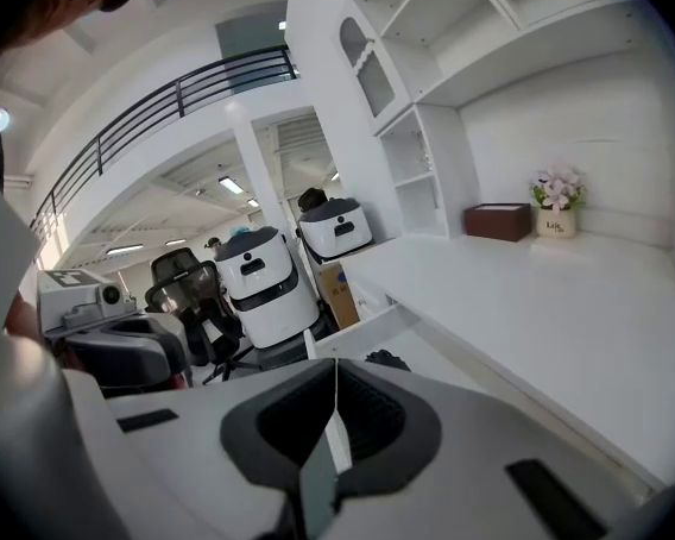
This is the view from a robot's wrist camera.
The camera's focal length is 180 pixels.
I want to know how far the dark bump at <385, 359> is from the camera. Use centimeters. Use a full sentence. From the lens, the dark bump at <385, 359> is about 30.9 cm away.
Can you tell how far the spot at pixel <222, 176> is from the camera, in centimeters? Use a full sentence. In this image, the depth of the spot at pixel <222, 176> is roughly 292.2 cm.
Checking: how far is the spot at pixel <458, 359> from the dark bump at <385, 359>, in centimeters? Use a full sentence. The distance of the spot at pixel <458, 359> from the dark bump at <385, 359> is about 16.2 cm.
